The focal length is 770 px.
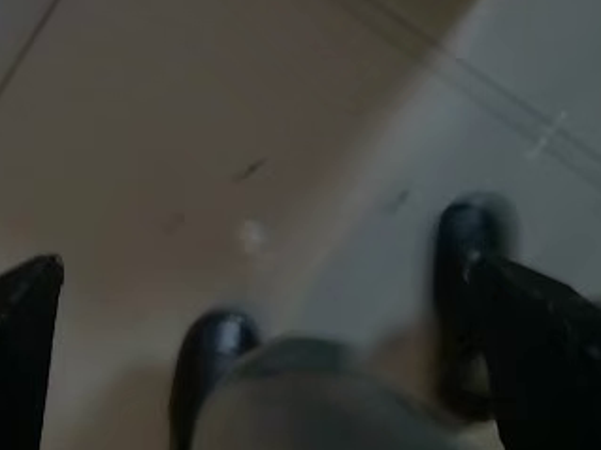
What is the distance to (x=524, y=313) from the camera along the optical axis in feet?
0.322

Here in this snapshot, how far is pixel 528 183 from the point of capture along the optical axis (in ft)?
2.250

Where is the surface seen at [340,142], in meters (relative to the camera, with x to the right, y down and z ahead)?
(0.032, -0.071, 0.659)

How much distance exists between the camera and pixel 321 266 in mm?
667

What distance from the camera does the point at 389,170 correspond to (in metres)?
0.668

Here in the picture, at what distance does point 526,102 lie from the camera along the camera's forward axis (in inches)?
26.71

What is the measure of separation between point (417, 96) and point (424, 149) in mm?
45

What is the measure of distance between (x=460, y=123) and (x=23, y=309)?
61.1 centimetres

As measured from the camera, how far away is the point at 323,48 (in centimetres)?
64.9

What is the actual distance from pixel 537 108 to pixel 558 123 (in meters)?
0.023

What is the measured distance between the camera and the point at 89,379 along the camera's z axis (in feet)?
2.104

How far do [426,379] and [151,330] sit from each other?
24.4cm

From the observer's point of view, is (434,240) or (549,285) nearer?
(549,285)

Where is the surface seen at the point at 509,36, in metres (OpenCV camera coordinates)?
(0.176, -0.161, 0.670)

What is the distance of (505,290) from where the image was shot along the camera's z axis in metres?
0.104

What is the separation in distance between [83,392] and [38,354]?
576mm

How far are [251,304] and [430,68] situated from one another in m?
0.252

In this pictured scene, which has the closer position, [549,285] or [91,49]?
[549,285]

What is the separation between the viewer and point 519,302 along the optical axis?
3.95 inches

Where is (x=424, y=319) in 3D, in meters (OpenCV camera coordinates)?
(0.106, 0.082, 0.684)
